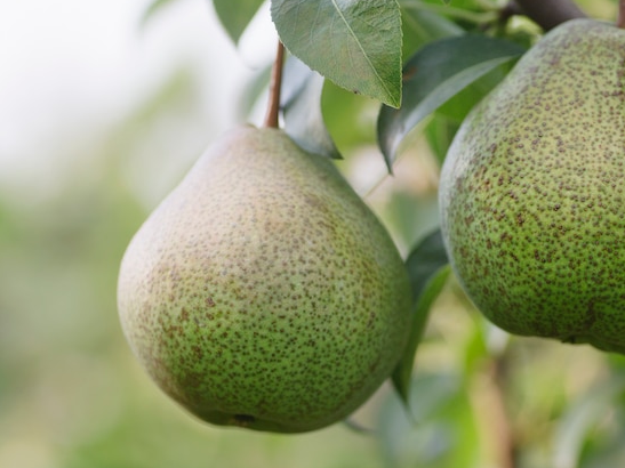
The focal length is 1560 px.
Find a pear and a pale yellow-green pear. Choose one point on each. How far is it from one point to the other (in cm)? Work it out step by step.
Pear: pixel (585, 195), depth ≈ 42.4 cm
Pale yellow-green pear: pixel (264, 289), depth ≈ 44.2 cm
Gap in the image plane ≈ 9.3 cm
Depth gap = 44.2 − 42.4 = 1.8 cm
Total distance = √(gap in the image plane² + depth gap²) = √(9.3² + 1.8²) = 9.5 cm
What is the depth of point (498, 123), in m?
0.445
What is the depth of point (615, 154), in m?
0.427
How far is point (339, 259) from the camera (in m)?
0.458
